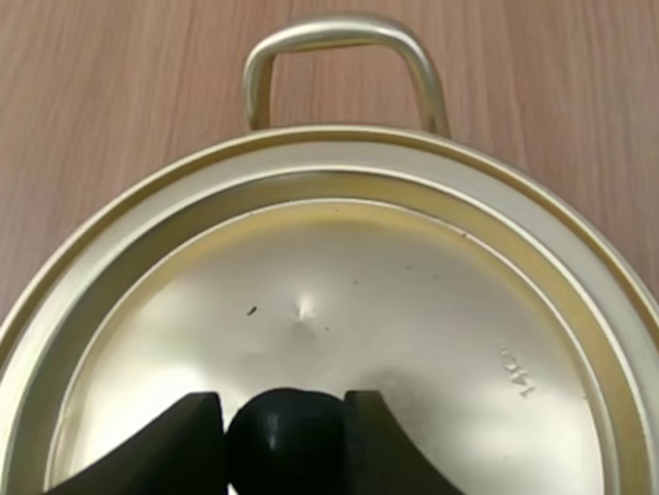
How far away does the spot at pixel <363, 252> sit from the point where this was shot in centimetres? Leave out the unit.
15.9
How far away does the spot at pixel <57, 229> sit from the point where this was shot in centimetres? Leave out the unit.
26.2
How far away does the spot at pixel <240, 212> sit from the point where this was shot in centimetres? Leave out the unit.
16.7
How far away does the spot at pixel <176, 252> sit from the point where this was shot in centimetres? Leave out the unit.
16.6
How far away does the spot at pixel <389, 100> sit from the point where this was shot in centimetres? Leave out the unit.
25.8
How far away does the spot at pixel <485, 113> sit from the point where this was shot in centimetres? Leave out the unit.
24.9
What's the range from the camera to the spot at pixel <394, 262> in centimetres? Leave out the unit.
15.7
